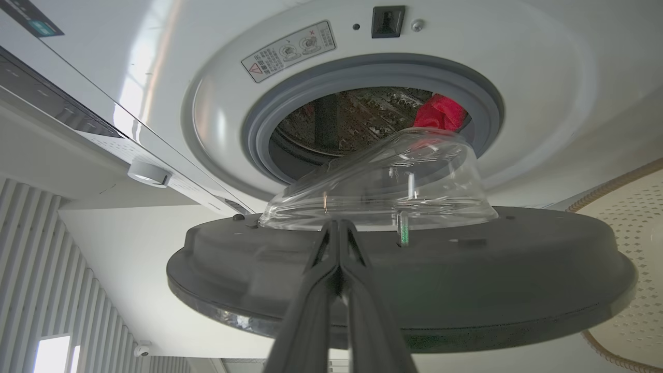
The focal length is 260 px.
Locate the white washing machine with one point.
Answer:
(518, 103)

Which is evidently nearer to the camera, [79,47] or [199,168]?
[79,47]

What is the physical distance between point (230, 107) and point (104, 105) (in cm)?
11.9

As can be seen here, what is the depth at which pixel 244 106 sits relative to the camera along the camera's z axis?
0.267 meters

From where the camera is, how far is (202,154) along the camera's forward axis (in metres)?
0.343

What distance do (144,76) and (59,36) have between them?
0.056 m

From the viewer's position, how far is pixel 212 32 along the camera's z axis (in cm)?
17.5

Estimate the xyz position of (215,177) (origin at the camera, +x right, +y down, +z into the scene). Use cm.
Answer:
(-18.2, -4.8, 40.1)

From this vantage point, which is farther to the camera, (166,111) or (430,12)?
(166,111)

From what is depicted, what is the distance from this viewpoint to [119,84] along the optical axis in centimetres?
21.5

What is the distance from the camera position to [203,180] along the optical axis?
41.4cm

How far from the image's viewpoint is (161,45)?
18.1cm

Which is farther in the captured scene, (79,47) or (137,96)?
(137,96)

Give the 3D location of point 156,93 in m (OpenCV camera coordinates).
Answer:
(-0.159, -0.104, 0.228)

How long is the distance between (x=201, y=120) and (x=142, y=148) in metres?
0.106

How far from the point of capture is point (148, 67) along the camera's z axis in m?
0.199

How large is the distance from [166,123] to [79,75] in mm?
78

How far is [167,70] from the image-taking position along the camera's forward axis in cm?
20.5
